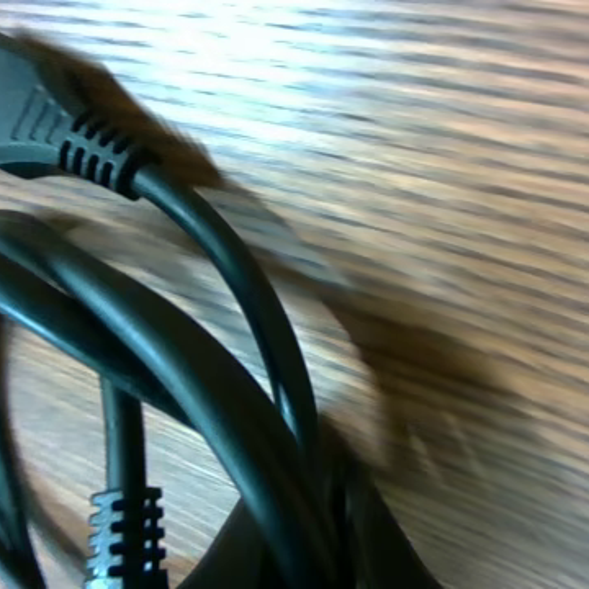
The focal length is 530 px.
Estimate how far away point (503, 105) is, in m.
0.065
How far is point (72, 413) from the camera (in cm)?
12.3
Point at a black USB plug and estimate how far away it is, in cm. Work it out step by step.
Pixel: (0, 103)
Edge pixels: (2, 167), (56, 63)
Apparent span = √((56 - 2)² + (167 - 63)²) = 117 px
Physical span ≈ 2.0 cm
Depth = focal length × physical span / apparent span = 530 × 2.0 / 117 = 9.1 cm
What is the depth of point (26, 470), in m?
0.141
